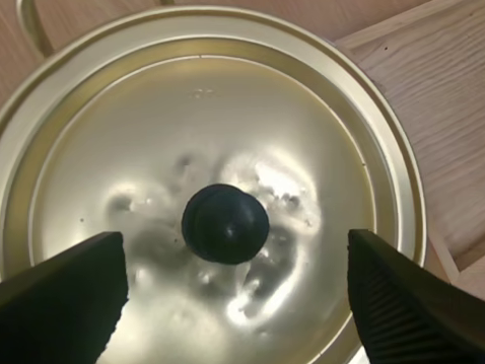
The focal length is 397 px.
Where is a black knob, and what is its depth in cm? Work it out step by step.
Position in the image: (225, 224)
Opposite edges: (185, 206), (263, 245)
Apparent span = √((263 - 185)² + (245 - 206)²) = 87 px
Real span ≈ 2.9 cm
Distance from the camera = focal length × real span / apparent span = 397 × 2.9 / 87 = 13.2 cm
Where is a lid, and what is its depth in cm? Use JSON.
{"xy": [201, 129], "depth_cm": 15.5}
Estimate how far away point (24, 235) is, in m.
0.137
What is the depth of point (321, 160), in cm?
16.5
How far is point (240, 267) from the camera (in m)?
0.146
